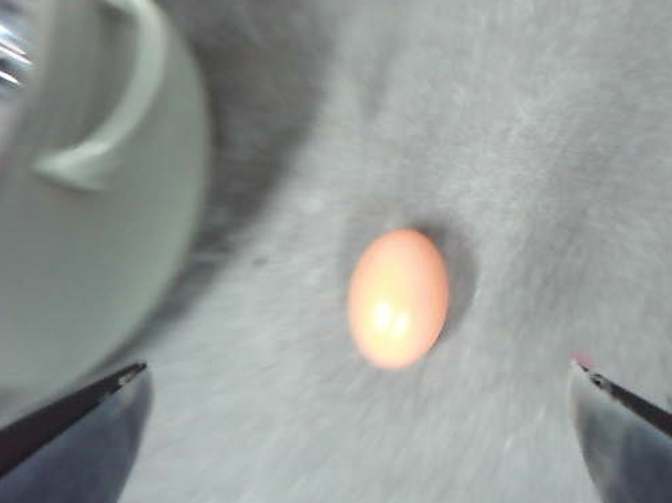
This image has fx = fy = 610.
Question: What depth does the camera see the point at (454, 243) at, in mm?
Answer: 283 mm from the camera.

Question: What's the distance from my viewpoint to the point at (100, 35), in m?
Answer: Depth: 0.220 m.

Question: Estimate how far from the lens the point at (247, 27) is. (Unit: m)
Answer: Its depth is about 0.343 m.

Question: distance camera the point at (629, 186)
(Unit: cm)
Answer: I'd say 26.6 cm.

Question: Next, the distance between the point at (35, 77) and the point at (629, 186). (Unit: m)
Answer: approx 0.237 m

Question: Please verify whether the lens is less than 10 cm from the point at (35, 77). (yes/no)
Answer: No

